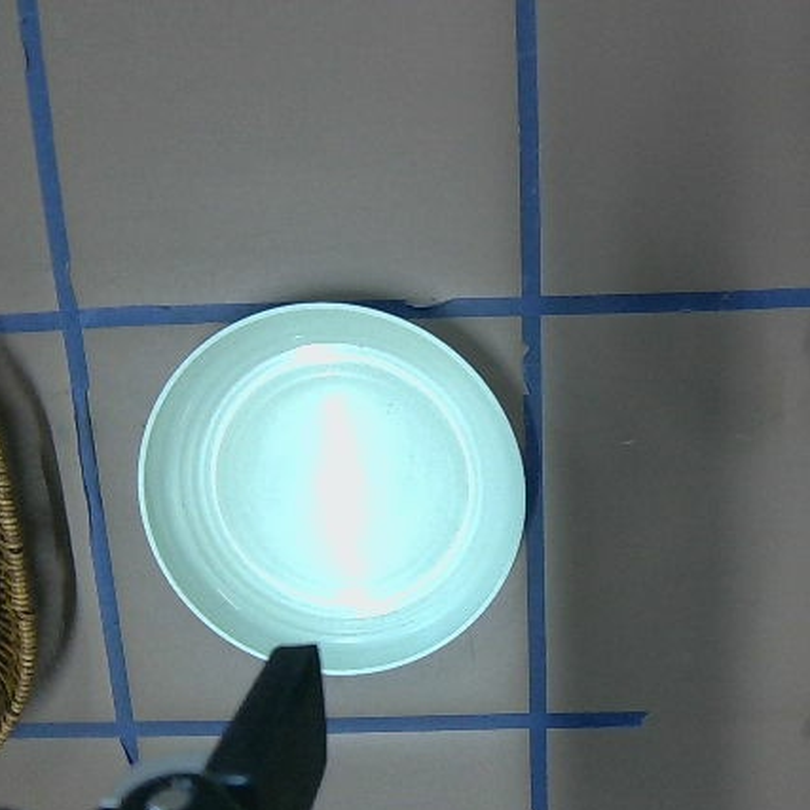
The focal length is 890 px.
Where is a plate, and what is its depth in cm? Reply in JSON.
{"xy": [332, 478], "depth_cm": 46.8}
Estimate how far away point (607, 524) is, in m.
0.481
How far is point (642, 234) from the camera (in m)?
0.447
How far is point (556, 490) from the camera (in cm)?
47.6
